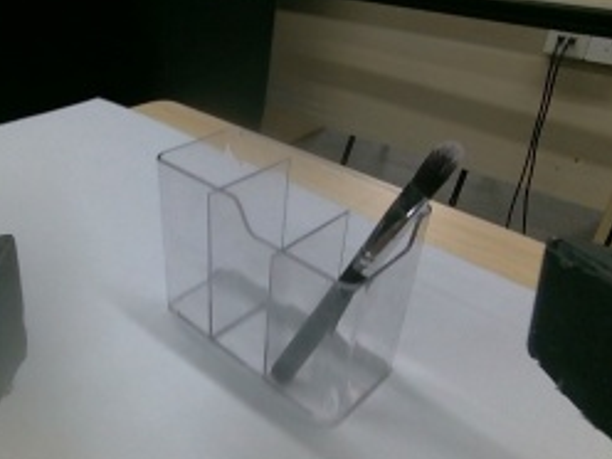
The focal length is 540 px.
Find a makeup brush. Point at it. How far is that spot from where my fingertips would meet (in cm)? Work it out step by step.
Where the fingertips would meet: pixel (270, 250), depth ≈ 11.2 cm
Makeup brush: pixel (442, 161), depth ≈ 22.4 cm
Forward = object depth - fingertip depth = 22.4 - 11.2 = 11.2 cm
Right of the fingertips ≈ 8.1 cm
Down from the fingertips ≈ -3.0 cm
Total distance = √(forward² + right² + down²) = √(11.2² + 8.1² + (-3.0)²) = 14.1 cm
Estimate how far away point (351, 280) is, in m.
0.25
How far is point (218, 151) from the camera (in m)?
0.30
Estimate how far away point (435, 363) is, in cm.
29.0
